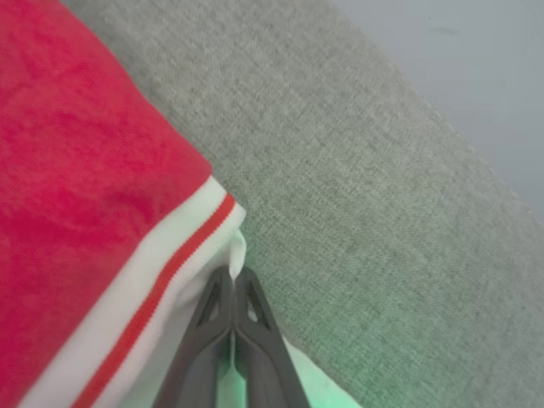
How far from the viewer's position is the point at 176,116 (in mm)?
114

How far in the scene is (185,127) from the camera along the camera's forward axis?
0.374ft

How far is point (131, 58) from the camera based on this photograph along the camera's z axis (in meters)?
0.12

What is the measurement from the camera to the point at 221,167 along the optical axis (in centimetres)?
11.4

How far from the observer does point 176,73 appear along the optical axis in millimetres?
117
